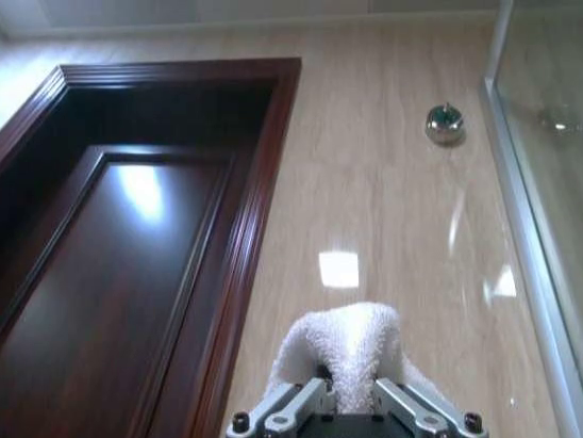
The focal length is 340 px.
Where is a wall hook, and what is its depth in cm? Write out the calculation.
Location: (445, 122)
Edges: (424, 127), (463, 122)
Span in pixels = √((463 - 424)² + (127 - 122)²) = 39 px
Real span ≈ 9.4 cm
Distance = focal length × real span / span in pixels = 340 × 9.4 / 39 = 81.9 cm
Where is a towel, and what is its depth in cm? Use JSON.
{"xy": [346, 341], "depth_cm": 20.3}
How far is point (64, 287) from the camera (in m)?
0.816
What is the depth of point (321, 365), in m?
0.208
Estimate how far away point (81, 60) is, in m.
1.165
